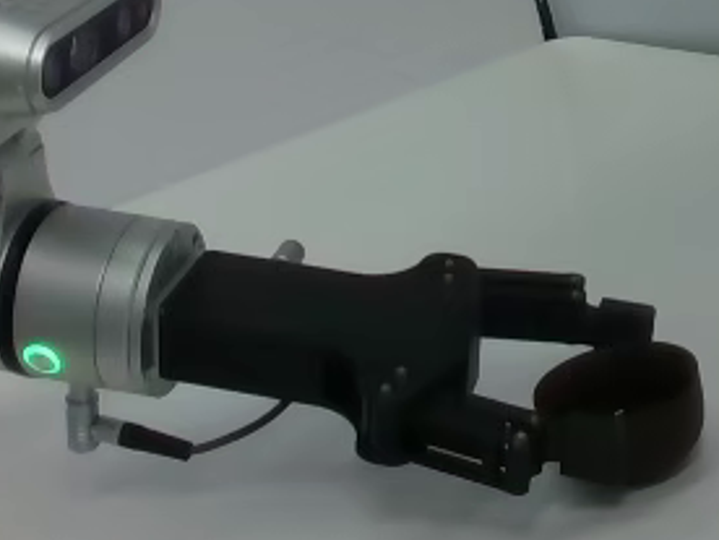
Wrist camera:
1. what is distance of the spot at pixel (504,97) to the camera
Roughly 92.5 centimeters from the viewpoint.
2. I'd like the distance from the camera to the spot at pixel (214,436).
Close to 58.9 centimeters.
3. what is distance of the spot at pixel (431,40) to the camera
Looks like 98.6 centimeters.
4. What distance is the teacup located at (623,416) from the camera at?
It's 46.6 centimeters away.
